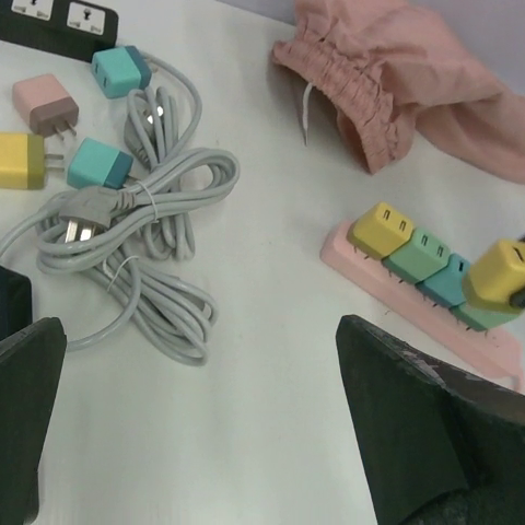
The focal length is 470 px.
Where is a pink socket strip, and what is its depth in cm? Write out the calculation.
Location: (487, 349)
Edges: (329, 235), (523, 374)
Apparent size = √((523 - 329)² + (374 - 235)²) = 239 px
True size ≈ 24.1 cm
Depth = focal length · true size / apparent size = 470 · 24.1 / 239 = 47.4 cm
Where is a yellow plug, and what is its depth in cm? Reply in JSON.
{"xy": [516, 261], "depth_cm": 28.4}
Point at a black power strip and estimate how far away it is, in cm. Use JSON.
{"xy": [68, 27], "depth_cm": 44.1}
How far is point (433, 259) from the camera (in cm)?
42.3
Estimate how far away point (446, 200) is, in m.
0.58
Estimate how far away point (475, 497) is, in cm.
7.3
